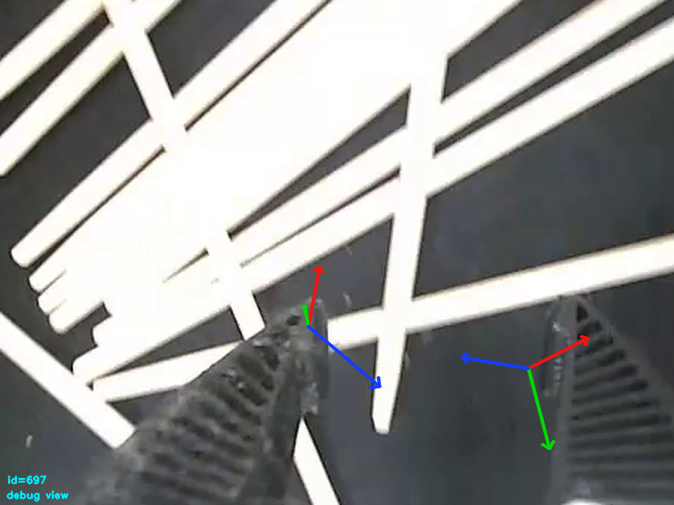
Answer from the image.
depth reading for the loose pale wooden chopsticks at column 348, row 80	16.8 cm
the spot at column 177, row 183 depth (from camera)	17.1 cm
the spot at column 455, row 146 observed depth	17.4 cm
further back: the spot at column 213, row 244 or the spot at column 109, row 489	The spot at column 213, row 244
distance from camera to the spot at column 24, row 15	16.4 cm
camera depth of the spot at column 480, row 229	17.9 cm
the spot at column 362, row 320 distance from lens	18.0 cm
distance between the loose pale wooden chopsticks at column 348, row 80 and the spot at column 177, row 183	5.0 cm
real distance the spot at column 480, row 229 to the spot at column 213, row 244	7.0 cm
